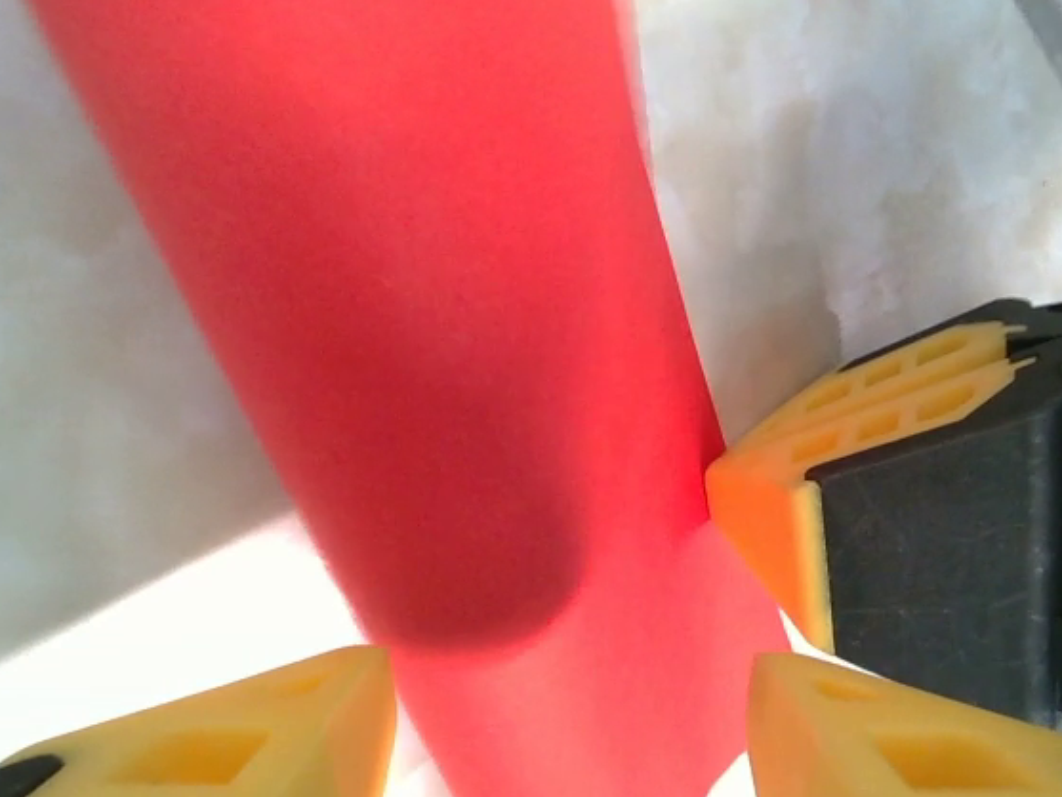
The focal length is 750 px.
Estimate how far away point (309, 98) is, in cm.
10.7
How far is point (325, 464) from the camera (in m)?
0.12
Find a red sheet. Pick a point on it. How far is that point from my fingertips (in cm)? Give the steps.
Where the fingertips would meet: pixel (572, 684), depth ≈ 9.4 cm
Red sheet: pixel (376, 151), depth ≈ 11.3 cm
Ahead = object depth - fingertip depth = 11.3 - 9.4 = 1.9 cm
Right of the fingertips ≈ -2.9 cm
Down from the fingertips ≈ -7.3 cm
Straight-line distance = √(ahead² + right² + down²) = √(1.9² + (-2.9)² + (-7.3)²) = 8.1 cm
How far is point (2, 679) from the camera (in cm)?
10.2
